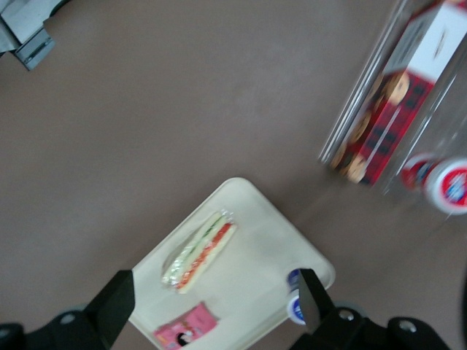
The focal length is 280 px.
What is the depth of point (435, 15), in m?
0.315
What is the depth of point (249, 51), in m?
0.451
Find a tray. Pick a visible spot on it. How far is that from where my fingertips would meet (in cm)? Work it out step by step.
Where the fingertips would meet: at (219, 271), depth ≈ 15.5 cm
Tray: at (244, 289), depth ≈ 52.7 cm
Forward = object depth - fingertip depth = 52.7 - 15.5 = 37.2 cm
Right of the fingertips ≈ 2.3 cm
Down from the fingertips ≈ 16.2 cm
Total distance = √(forward² + right² + down²) = √(37.2² + 2.3² + 16.2²) = 40.6 cm
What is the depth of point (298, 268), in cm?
50.6
